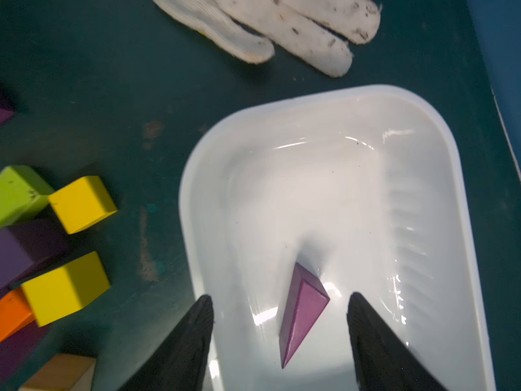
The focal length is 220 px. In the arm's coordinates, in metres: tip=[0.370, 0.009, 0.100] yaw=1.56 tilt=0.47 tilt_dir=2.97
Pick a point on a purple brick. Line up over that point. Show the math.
Purple brick: at (306, 302)
Spot straight below the gripper: (268, 250)
Offset right in the image ≈ 0.026 m
Offset up in the image ≈ -0.026 m
Image right, in the arm's axes = (cos(yaw), sin(yaw)) = (cos(1.56), sin(1.56)) = (0.011, 1.000)
Image up, in the arm's axes = (-sin(yaw), cos(yaw)) = (-1.000, 0.011)
Move = offset right × image right + offset up × image up = 0.026 × (0.011, 1.000) + (-0.026) × (-1.000, 0.011) = (0.026, 0.026) m
Goal = tip + move = (0.370, 0.009) + (0.026, 0.026) = (0.396, 0.035) m
Length of the move = √(0.026² + 0.026²) = 0.037 m
Already lined up (within 0.02 m)? 0.037 ≥ 0.02, so no
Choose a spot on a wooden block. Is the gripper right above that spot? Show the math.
Wooden block: at (63, 289)
Spot straight below the gripper: (268, 250)
Offset right in the image ≈ -0.137 m
Offset up in the image ≈ -0.016 m
Image right, in the arm's axes = (cos(yaw), sin(yaw)) = (cos(1.56), sin(1.56)) = (0.011, 1.000)
Image up, in the arm's axes = (-sin(yaw), cos(yaw)) = (-1.000, 0.011)
Move = offset right × image right + offset up × image up = -0.137 × (0.011, 1.000) + (-0.016) × (-1.000, 0.011) = (0.014, -0.137) m
Goal = tip + move = (0.370, 0.009) + (0.014, -0.137) = (0.384, -0.128) m
Length of the move = √(0.014² + (-0.137)²) = 0.138 m
Lined up (within 0.02 m)? 0.138 ≥ 0.02, so no
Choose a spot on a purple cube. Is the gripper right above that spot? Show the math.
Purple cube: at (16, 250)
Spot straight below the gripper: (268, 250)
Offset right in the image ≈ -0.166 m
Offset up in the image ≈ 0.008 m
Image right, in the arm's axes = (cos(yaw), sin(yaw)) = (cos(1.56), sin(1.56)) = (0.011, 1.000)
Image up, in the arm's axes = (-sin(yaw), cos(yaw)) = (-1.000, 0.011)
Move = offset right × image right + offset up × image up = -0.166 × (0.011, 1.000) + 0.008 × (-1.000, 0.011) = (-0.010, -0.166) m
Goal = tip + move = (0.370, 0.009) + (-0.010, -0.166) = (0.360, -0.157) m
Length of the move = √((-0.010)² + (-0.166)²) = 0.166 m
Lined up (within 0.02 m)? 0.166 ≥ 0.02, so no
